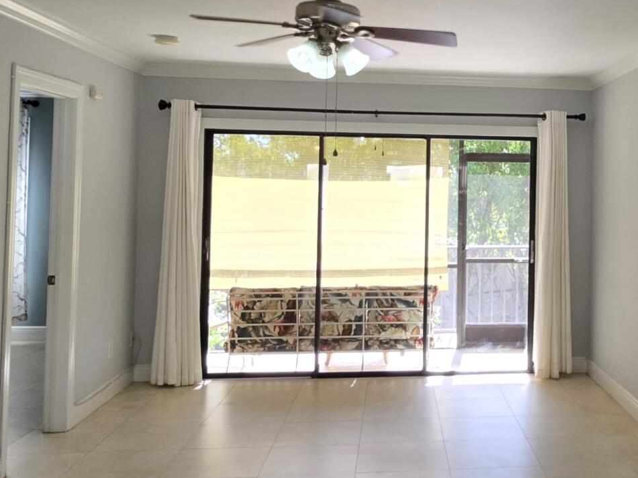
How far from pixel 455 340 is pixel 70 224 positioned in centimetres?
309

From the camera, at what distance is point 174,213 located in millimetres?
6211

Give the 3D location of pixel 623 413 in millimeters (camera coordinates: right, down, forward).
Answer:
(2127, 1220, 5050)

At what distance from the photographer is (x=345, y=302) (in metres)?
6.53

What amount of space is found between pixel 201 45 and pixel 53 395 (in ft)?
7.77

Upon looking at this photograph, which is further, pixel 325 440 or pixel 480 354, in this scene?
pixel 480 354

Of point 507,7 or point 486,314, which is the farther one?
point 486,314

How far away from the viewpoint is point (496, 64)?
535 centimetres

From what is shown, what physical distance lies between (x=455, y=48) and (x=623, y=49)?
1087 millimetres

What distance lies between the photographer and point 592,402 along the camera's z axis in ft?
17.5

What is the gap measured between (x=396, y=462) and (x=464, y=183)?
262 cm

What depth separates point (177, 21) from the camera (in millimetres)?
4477

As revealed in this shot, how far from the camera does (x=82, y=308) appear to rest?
5489mm

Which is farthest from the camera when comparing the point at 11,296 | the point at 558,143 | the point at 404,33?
the point at 558,143

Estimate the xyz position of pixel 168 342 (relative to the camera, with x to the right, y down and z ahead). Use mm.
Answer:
(-1021, 753, 6315)

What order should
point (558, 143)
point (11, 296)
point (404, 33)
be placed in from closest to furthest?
point (404, 33) → point (11, 296) → point (558, 143)

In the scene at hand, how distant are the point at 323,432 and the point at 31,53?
9.06 feet

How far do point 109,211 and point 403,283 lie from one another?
2.27 metres

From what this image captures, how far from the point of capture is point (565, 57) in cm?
490

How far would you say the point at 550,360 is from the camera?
606 cm

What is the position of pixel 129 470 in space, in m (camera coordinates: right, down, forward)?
(-0.92, 1.21, 4.59)

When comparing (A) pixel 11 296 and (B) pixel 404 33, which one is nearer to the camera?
(B) pixel 404 33

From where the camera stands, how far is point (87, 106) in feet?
17.5
